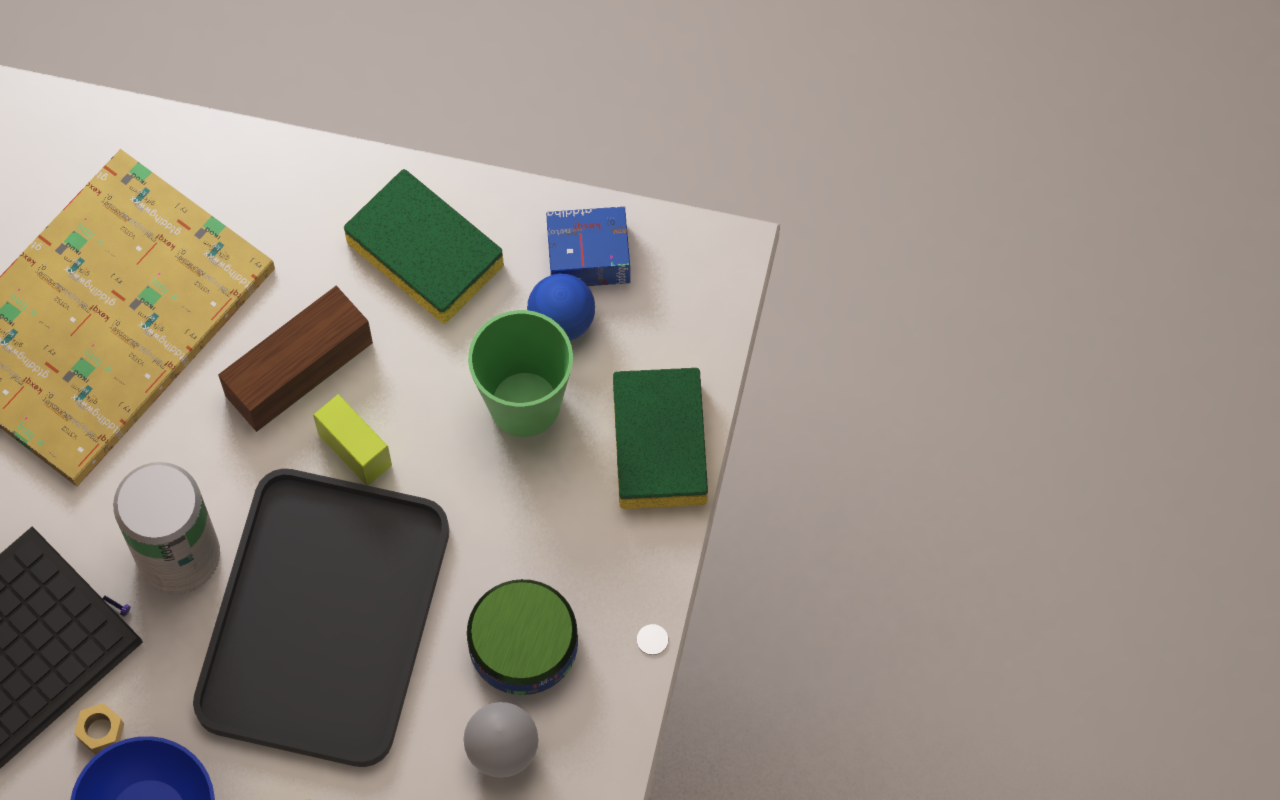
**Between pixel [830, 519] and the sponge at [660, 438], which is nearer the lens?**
The sponge at [660, 438]

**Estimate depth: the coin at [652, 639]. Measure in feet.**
7.9ft

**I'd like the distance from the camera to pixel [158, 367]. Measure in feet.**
8.1ft

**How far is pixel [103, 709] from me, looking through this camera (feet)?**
7.8ft

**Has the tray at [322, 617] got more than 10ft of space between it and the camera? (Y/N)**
N

